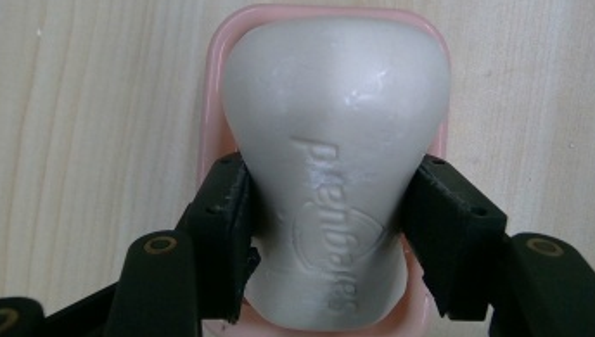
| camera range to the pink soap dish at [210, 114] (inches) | 5.3 |
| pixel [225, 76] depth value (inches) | 3.3 |
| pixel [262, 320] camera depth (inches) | 5.4 |
